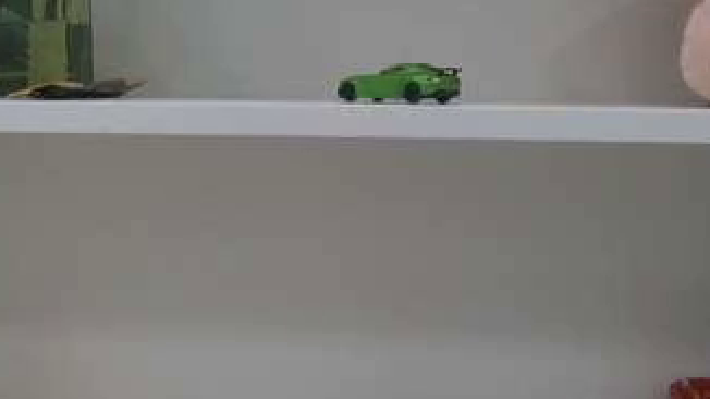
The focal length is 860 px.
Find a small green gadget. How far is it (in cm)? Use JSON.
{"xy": [399, 86], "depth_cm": 52.8}
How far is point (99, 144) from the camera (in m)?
0.741
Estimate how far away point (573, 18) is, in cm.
68.5
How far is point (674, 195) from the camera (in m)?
0.707
